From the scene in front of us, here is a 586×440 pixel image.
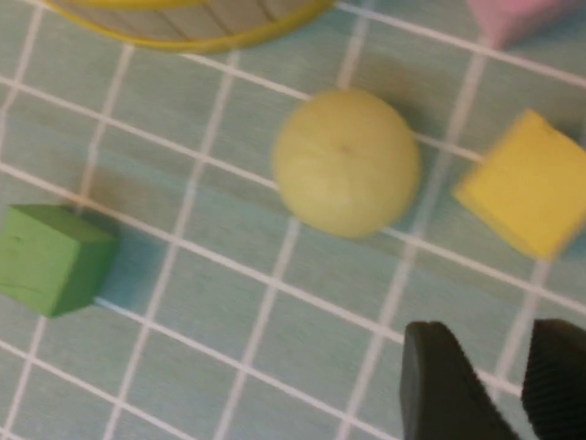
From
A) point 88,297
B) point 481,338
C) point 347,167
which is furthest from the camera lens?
point 88,297

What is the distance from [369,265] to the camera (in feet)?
0.78

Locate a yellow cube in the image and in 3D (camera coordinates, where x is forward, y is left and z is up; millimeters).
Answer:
[535, 183], at (194, -82, 12)

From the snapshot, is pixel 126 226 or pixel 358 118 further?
pixel 126 226

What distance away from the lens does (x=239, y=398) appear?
0.25m

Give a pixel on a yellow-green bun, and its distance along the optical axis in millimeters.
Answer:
(347,161), 202 millimeters

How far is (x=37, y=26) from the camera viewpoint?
0.27m

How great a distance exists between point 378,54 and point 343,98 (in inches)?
1.60

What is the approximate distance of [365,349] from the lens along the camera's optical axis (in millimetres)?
239

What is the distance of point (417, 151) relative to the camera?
0.22 meters

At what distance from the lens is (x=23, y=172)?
267 millimetres

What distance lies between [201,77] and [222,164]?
1.60 inches

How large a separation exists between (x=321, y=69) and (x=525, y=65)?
0.269ft

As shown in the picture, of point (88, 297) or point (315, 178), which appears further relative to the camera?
point (88, 297)

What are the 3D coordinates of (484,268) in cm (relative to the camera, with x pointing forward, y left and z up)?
(23.1, -7.8, -2.0)

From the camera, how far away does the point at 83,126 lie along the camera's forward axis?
0.26 metres

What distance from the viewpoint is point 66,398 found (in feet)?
0.86

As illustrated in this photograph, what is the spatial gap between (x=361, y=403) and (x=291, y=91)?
0.14 m

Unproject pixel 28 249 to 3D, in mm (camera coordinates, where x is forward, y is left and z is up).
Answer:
(225, 110, -12)

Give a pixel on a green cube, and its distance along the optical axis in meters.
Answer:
(47, 257), 0.224 meters
